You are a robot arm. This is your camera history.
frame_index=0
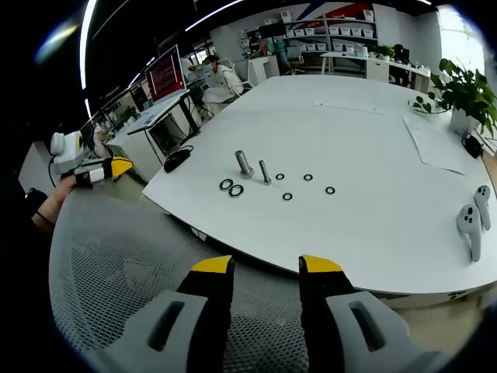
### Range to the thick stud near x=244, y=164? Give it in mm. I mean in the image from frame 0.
The thick stud near x=244, y=164 sits about 359 millimetres away.

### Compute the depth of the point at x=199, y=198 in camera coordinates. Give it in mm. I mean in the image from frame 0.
Around 384 millimetres.

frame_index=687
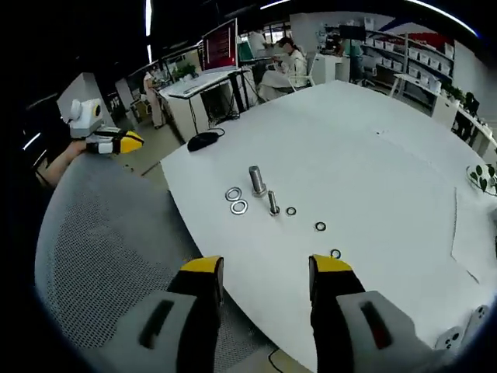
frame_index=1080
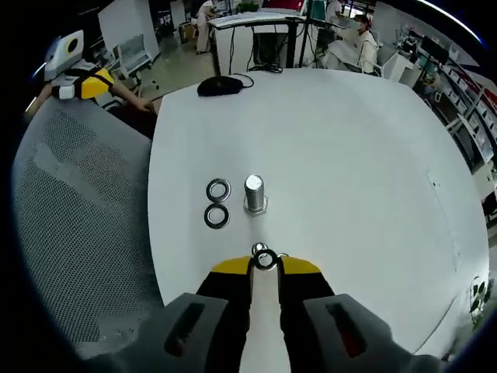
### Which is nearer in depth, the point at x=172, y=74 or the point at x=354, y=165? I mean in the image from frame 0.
The point at x=354, y=165, it seems.

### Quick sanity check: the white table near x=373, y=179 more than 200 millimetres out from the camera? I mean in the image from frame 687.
Yes.

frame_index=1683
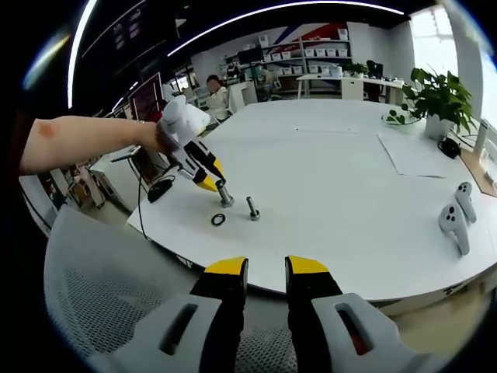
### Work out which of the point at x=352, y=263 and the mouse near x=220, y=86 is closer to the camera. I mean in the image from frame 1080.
The point at x=352, y=263.

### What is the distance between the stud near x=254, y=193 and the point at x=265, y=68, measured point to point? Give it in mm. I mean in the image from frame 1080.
Roughly 431 millimetres.

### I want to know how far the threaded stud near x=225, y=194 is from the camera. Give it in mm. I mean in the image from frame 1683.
About 375 millimetres from the camera.

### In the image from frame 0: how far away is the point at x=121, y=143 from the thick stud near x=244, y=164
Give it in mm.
They're about 2053 millimetres apart.

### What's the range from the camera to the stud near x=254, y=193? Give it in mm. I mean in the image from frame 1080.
Close to 162 millimetres.

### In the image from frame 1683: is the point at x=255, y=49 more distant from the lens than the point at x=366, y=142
Yes.

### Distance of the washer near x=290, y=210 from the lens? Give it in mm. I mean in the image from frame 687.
Maybe 300 millimetres.

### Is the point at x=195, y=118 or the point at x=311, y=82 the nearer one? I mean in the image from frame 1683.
It looks like the point at x=195, y=118 is nearer.

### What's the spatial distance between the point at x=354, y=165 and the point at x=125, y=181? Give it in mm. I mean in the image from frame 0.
I'd say 3802 millimetres.

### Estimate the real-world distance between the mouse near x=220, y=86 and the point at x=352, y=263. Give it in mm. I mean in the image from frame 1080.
Approximately 424 millimetres.

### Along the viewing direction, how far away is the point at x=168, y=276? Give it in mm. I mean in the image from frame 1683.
Somewhere near 267 millimetres.

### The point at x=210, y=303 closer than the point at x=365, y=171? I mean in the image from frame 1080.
Yes.

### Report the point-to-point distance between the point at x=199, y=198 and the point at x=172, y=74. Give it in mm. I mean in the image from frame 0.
Just about 635 millimetres.

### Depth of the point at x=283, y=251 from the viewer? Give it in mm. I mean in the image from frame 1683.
Close to 276 millimetres.

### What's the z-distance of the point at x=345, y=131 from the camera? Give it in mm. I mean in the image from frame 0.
Its depth is about 413 millimetres.

